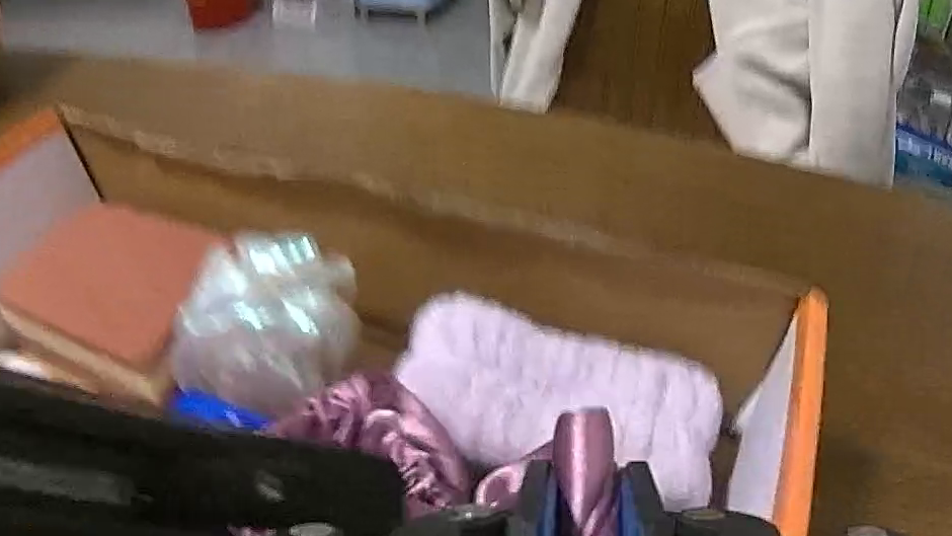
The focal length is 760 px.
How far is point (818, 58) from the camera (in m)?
0.781
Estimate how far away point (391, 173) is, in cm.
37.2
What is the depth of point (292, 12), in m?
2.498
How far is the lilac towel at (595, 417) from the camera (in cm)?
22.4
